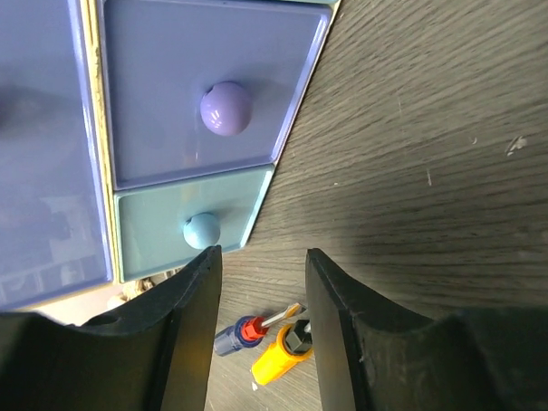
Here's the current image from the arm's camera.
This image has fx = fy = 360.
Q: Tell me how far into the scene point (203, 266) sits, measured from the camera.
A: 116 mm
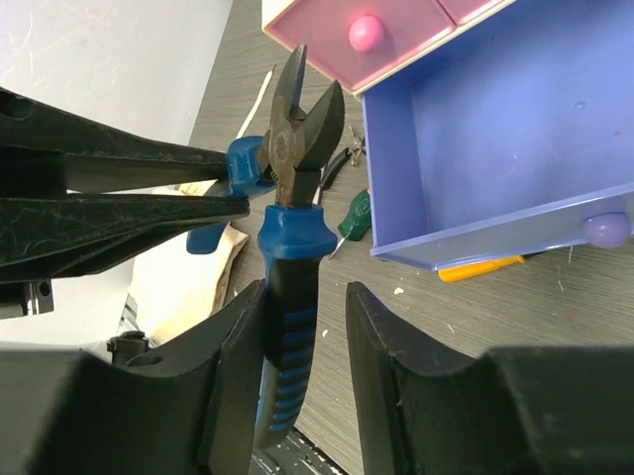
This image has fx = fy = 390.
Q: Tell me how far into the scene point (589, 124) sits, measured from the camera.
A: 228 mm
